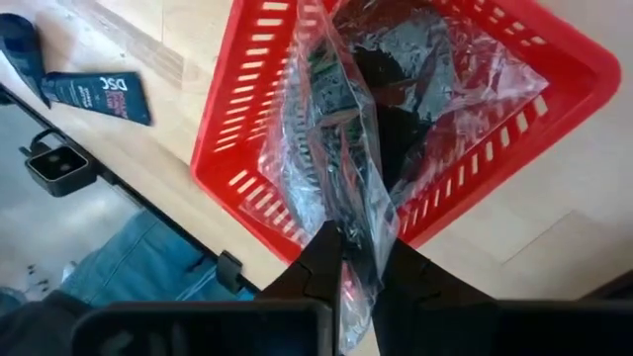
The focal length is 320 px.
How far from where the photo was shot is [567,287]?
0.16 m

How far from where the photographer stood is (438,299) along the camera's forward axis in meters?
0.06

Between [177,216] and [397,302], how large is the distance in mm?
314

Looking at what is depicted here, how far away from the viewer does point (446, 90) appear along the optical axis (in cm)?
11.5

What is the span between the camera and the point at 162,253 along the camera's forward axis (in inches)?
14.47

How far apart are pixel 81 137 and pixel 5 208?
4019 millimetres

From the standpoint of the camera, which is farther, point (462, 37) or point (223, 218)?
point (223, 218)

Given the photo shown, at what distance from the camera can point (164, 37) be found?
22.3 cm

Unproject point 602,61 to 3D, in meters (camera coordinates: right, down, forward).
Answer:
(0.070, -0.029, 0.078)

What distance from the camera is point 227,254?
12.52 inches

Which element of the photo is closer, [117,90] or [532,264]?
[532,264]

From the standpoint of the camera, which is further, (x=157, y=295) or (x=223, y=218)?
(x=157, y=295)

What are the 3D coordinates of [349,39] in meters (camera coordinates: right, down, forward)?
(0.012, -0.053, 0.120)

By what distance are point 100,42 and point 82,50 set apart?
34 millimetres

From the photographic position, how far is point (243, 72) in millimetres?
145

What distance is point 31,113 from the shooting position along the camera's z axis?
40.1 cm

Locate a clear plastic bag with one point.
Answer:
(396, 89)

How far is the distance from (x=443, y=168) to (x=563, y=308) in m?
0.09
